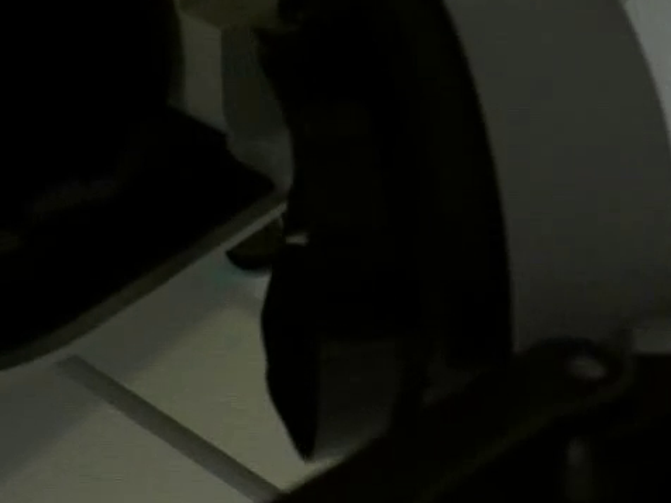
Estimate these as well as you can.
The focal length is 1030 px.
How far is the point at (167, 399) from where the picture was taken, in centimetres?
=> Approximately 132 centimetres
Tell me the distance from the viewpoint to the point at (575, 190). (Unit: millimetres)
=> Approximately 155 millimetres
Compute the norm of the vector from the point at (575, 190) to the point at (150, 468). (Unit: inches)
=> Approximately 44 inches
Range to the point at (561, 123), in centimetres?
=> Approximately 16 centimetres
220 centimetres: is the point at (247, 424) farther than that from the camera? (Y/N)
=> N
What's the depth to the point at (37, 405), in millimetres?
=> Approximately 1294 millimetres
